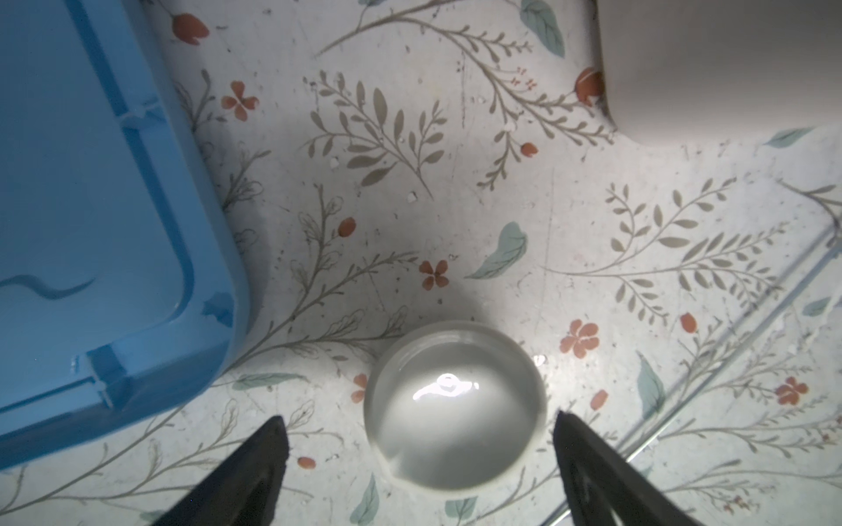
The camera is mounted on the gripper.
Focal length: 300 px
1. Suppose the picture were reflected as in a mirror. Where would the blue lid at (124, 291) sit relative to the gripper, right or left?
right
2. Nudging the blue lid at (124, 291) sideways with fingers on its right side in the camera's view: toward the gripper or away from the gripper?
away from the gripper
